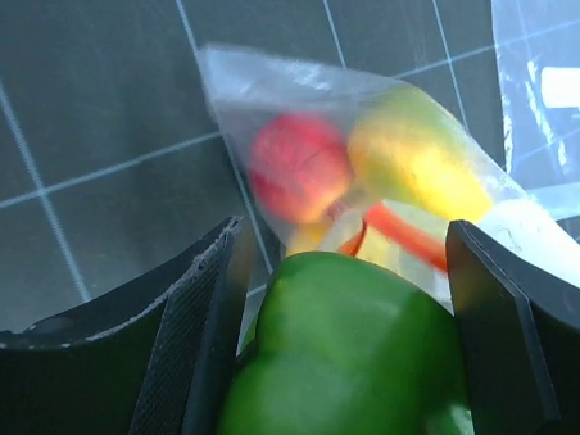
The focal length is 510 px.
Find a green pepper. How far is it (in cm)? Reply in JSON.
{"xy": [348, 386], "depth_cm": 10.0}
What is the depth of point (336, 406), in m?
0.097
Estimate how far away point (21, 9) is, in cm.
27.0
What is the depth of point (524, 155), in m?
0.482
